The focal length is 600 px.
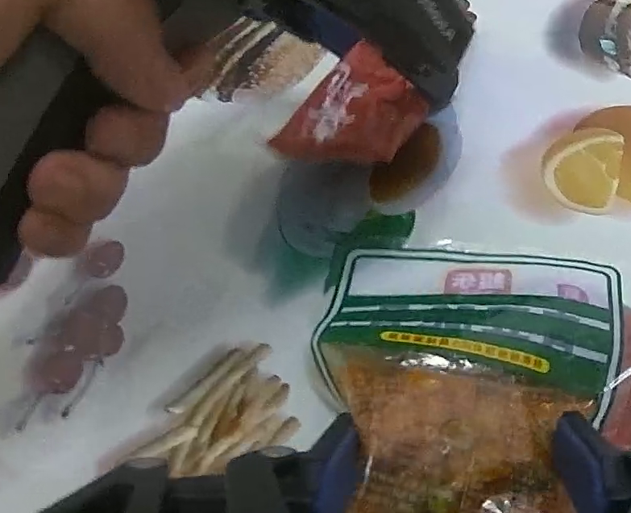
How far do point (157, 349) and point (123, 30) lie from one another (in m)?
0.12

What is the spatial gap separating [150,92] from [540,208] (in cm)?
14.9

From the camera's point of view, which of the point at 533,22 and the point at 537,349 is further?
the point at 533,22

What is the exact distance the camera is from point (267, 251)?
233 millimetres

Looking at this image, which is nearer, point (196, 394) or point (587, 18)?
point (196, 394)

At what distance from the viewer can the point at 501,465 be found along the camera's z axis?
0.13m

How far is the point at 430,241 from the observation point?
8.61 inches

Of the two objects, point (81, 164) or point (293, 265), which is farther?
point (293, 265)

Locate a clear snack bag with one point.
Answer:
(466, 382)

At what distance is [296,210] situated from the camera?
24.4cm

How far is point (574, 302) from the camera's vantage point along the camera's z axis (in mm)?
165

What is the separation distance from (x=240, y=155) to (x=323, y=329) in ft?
0.37

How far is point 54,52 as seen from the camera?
0.485 feet

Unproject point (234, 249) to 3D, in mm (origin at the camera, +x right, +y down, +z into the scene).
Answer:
(-32, -3, 237)

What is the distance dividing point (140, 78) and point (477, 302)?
0.12m

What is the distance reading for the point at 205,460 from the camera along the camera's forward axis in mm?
182

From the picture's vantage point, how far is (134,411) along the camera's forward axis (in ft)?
0.65

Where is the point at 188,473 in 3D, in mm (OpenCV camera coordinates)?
(-43, 67, 179)
